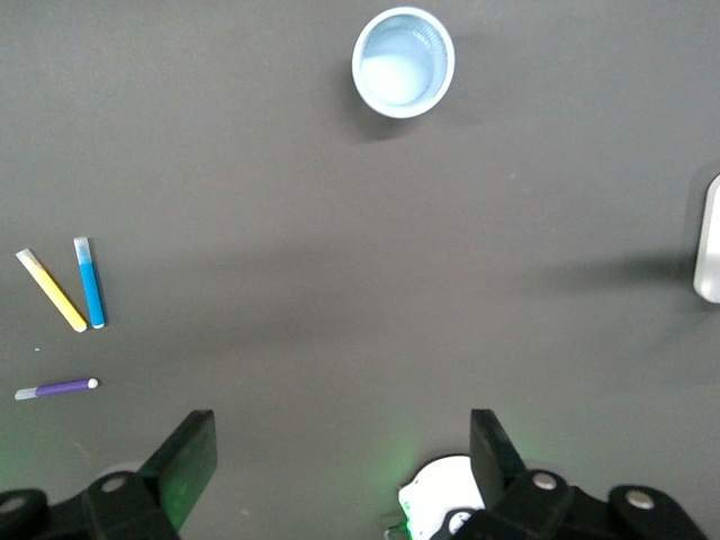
The nearer to the camera, of the spot at pixel [578, 521] and the blue marker near [89, 282], is the spot at pixel [578, 521].
Ranking the spot at pixel [555, 19] and the spot at pixel [636, 272] by depth, the farther comes out as the spot at pixel [636, 272].
In this image, the depth of the pale blue cup near [404, 63] is roughly 46.9 centimeters.
The depth of the spot at pixel [324, 222] is 54.5 centimeters.
